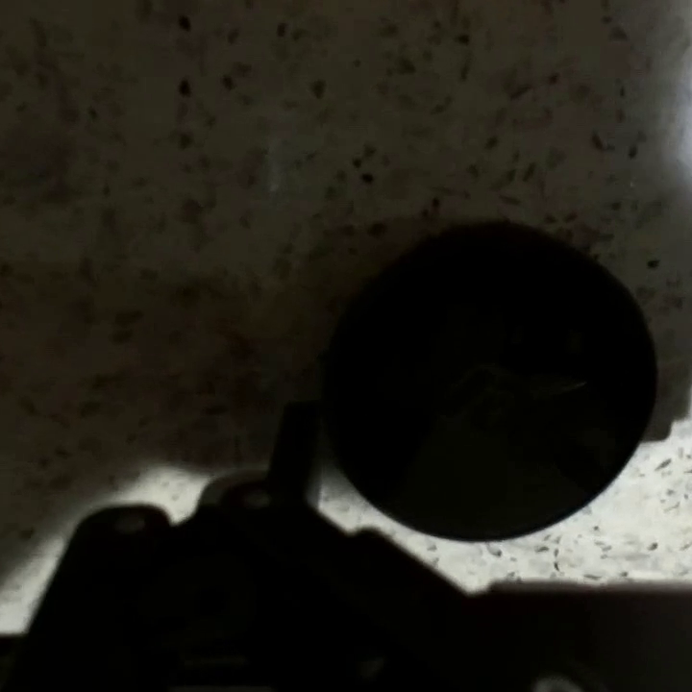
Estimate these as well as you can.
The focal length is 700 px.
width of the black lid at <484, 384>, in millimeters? about 75 millimeters
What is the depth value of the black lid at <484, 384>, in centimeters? about 15.7 centimeters
